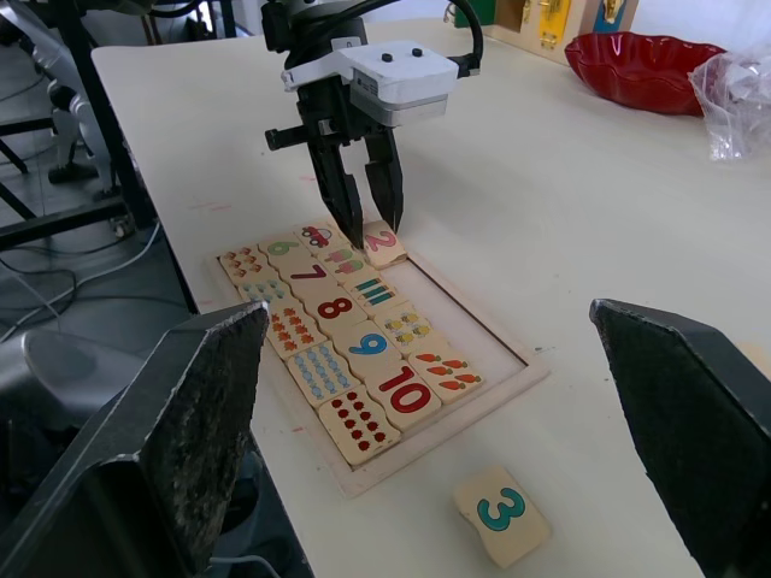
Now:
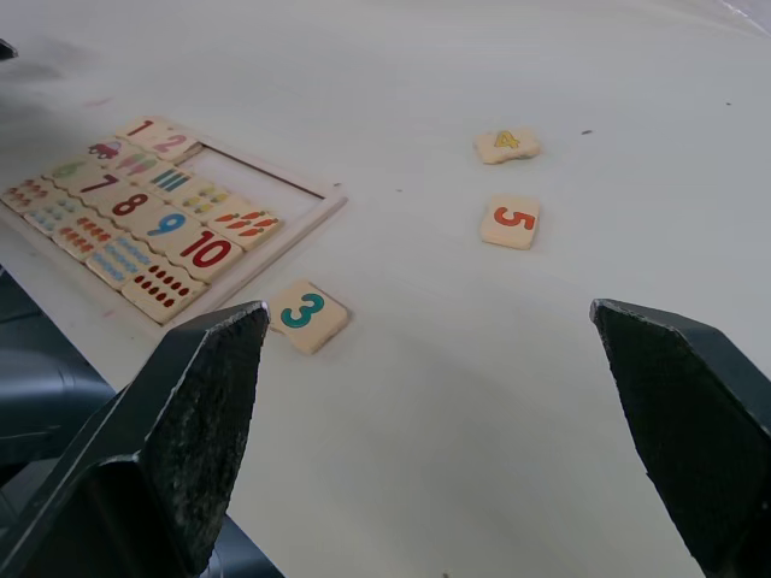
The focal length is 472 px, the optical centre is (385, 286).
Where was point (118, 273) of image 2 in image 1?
[317, 389]
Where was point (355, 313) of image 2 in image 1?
[557, 530]
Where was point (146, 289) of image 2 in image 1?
[342, 419]
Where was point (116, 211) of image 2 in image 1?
[321, 311]
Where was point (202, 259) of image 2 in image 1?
[401, 401]
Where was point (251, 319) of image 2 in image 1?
on the gripper
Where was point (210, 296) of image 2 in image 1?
[403, 450]
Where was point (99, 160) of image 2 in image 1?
[310, 246]
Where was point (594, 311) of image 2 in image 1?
on the gripper
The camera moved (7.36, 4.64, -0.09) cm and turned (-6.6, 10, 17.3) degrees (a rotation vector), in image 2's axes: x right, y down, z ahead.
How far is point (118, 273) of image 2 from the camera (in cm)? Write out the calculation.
Match in image 1: (317, 389)
Lens distortion: small
With the camera's turn undone = (317, 389) rotated by (6.6, -10, -17.3) degrees = (260, 365)
Shift in x = 260 − 118 = 142 px
Pixels from centre = 260 − 385 = -125 px
Depth = (focal length × move right − pixels from centre × move ahead) / shift = (472 × 7.36 − (-125) × (-0.09)) / 142 = (3473.92 − 11.25) / 142 = 3462.67 / 142 = 24.4 cm
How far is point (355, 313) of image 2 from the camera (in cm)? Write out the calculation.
Match in image 1: (557, 530)
Lens distortion: small
With the camera's turn undone = (557, 530) rotated by (6.6, -10, -17.3) degrees = (514, 411)
Shift in x = 514 − 355 = 159 px
Pixels from centre = 514 − 385 = 129 px
Depth = (focal length × move right − pixels from centre × move ahead) / shift = (472 × 7.36 − 129 × (-0.09)) / 159 = (3473.92 − (-11.61)) / 159 = 3485.53 / 159 = 21.9 cm
